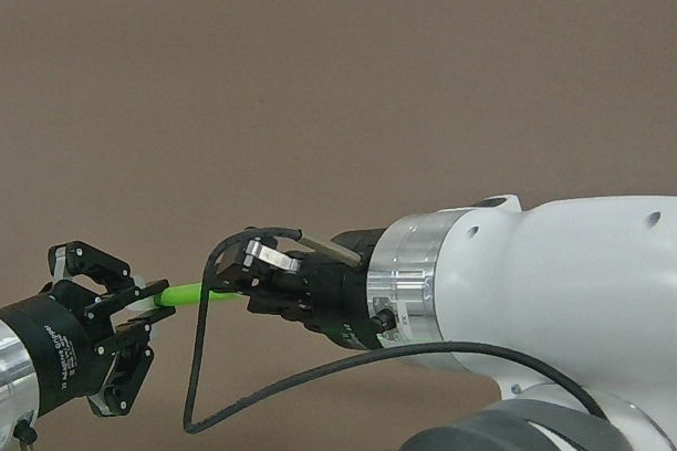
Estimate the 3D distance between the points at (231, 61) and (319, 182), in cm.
18.3
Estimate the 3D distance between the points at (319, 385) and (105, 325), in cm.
37.5
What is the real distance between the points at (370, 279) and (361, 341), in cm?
5.0
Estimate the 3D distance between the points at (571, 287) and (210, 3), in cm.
70.2
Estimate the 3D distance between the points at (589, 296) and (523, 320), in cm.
3.3
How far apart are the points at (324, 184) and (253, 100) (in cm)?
13.1
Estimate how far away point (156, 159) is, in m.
0.90
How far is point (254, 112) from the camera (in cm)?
90.4
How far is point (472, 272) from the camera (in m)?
0.37
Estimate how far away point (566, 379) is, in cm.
35.1
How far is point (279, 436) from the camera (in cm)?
85.2
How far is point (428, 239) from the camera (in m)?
0.40
